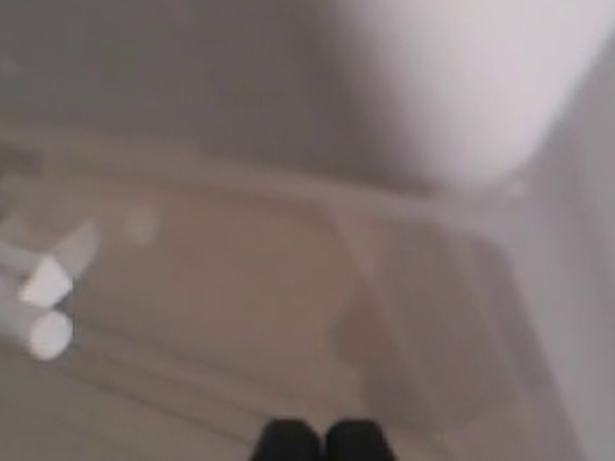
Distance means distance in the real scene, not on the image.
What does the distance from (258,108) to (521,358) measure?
1.66 inches

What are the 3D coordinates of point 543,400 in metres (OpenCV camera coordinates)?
(0.023, 0.017, 0.106)

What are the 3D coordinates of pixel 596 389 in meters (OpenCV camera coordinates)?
(0.028, 0.015, 0.104)

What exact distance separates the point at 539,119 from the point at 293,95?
0.62 inches

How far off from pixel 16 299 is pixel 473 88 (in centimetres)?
9.9

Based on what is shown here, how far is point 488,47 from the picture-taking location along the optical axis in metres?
0.063

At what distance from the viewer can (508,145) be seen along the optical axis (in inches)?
2.65

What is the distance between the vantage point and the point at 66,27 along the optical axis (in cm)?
8.1

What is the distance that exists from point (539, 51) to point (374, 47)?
1.1cm

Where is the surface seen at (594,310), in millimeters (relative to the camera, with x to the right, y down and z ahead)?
(25, 7, 96)

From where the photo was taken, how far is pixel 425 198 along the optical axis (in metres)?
0.072

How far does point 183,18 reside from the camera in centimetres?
7.2

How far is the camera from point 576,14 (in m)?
0.069

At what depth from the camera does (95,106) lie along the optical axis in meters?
0.087

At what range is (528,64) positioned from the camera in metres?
0.066

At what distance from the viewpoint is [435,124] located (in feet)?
0.214

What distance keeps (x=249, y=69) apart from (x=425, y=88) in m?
0.013
